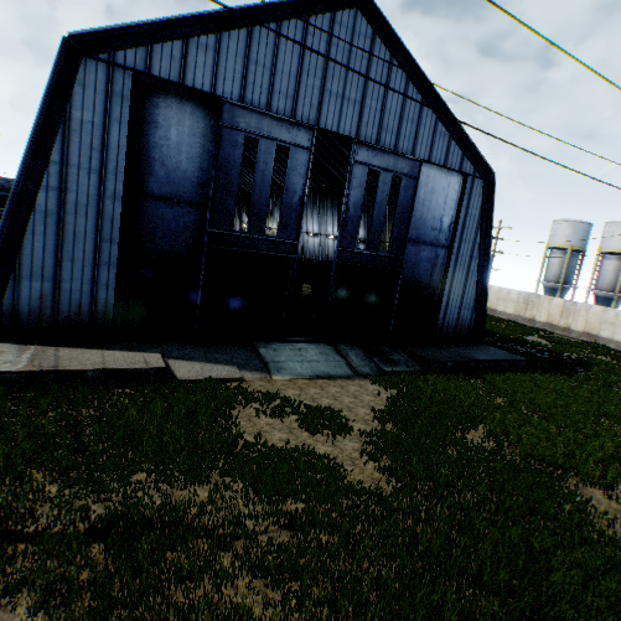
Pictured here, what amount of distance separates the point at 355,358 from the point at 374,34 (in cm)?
1602

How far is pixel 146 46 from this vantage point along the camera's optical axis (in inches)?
572

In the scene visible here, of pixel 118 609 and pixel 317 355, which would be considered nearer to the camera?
pixel 118 609

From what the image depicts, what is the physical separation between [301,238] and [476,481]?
131 ft

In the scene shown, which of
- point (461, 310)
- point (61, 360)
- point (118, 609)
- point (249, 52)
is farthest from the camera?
point (461, 310)

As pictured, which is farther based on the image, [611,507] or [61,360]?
[61,360]

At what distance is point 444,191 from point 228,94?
1359 cm

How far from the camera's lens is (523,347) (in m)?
32.5

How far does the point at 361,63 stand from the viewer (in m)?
19.0

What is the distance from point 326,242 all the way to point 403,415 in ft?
102

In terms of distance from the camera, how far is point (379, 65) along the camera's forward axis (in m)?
19.5

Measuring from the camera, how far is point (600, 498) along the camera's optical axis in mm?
11793

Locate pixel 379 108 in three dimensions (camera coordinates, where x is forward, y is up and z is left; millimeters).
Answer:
(20130, 10386, -3519)

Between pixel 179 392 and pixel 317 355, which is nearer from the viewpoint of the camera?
pixel 179 392

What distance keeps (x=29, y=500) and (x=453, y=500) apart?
9319 mm

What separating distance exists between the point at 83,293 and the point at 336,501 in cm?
1254

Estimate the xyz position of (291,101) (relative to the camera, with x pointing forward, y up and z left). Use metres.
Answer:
(17.78, 9.60, 0.88)

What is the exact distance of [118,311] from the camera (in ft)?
52.8

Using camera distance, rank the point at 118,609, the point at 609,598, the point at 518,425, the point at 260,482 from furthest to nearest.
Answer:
the point at 518,425 → the point at 260,482 → the point at 609,598 → the point at 118,609

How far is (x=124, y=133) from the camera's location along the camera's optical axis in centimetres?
1484

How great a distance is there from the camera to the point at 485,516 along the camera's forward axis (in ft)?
31.6

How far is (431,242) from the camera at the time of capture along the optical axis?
23976 mm

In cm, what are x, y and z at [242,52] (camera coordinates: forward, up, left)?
(1625, 1089, 290)
